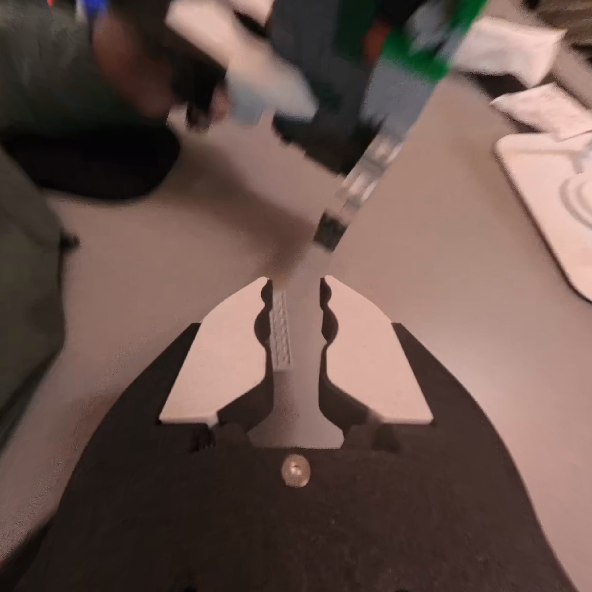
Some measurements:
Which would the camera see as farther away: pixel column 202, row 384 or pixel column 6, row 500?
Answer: Of pixel column 202, row 384 and pixel column 6, row 500, the camera is farther from pixel column 6, row 500.
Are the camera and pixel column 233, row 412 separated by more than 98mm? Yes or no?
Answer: no
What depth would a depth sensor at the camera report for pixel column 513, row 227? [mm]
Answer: Looking through the camera, pixel column 513, row 227 is about 259mm away.
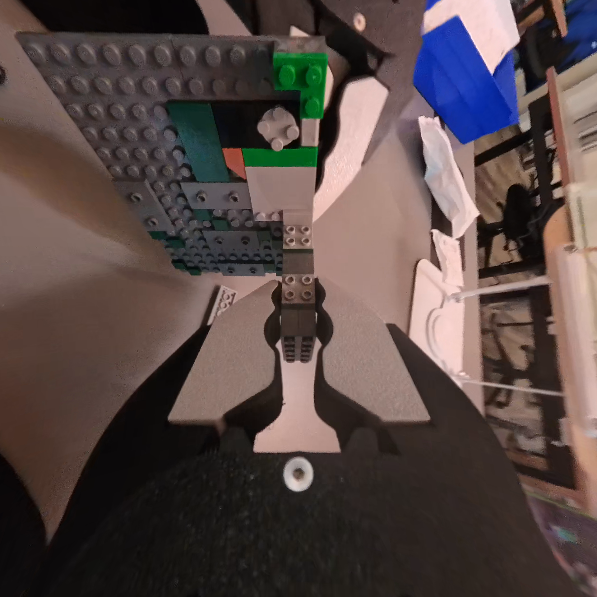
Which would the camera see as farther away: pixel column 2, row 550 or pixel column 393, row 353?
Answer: Of pixel column 2, row 550 and pixel column 393, row 353, the camera is farther from pixel column 2, row 550.
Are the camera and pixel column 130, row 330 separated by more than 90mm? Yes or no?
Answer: yes
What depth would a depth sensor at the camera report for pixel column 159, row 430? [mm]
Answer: Looking through the camera, pixel column 159, row 430 is about 61mm away.
